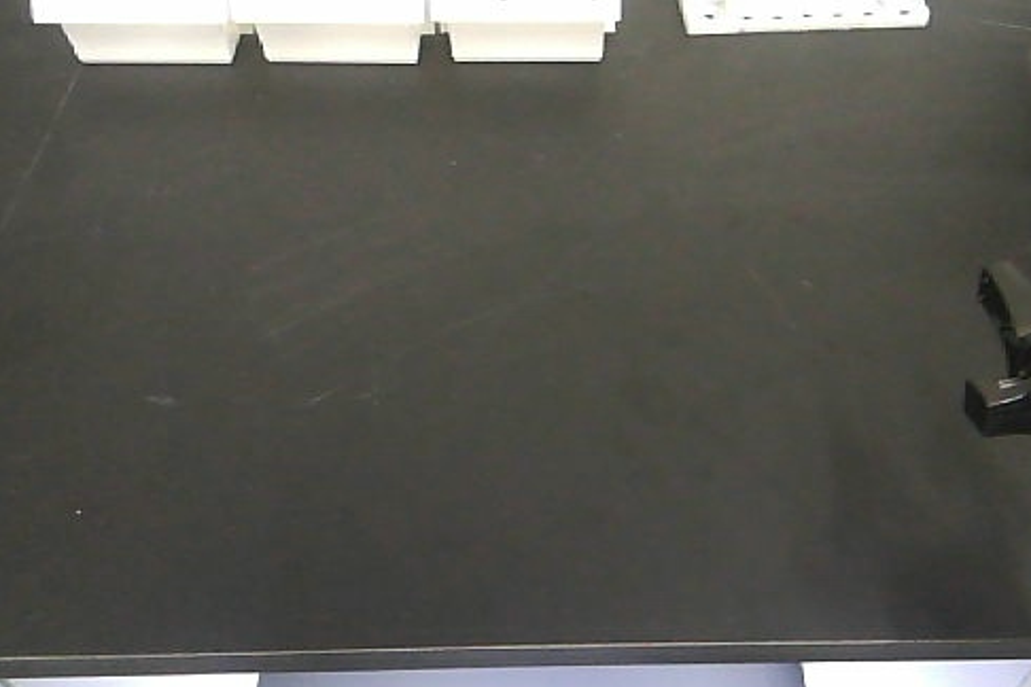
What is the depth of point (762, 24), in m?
0.94
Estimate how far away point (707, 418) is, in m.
0.65
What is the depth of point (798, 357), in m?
0.68
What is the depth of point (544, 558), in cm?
59.0
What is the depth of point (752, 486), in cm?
61.8
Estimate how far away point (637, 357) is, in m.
0.69
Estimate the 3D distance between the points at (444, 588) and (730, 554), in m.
0.16
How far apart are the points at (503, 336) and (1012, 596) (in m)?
0.35
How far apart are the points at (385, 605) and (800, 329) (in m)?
0.33
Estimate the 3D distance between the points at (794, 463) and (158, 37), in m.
0.64
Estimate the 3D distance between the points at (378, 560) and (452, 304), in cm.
20.7
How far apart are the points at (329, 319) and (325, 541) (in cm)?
17.5
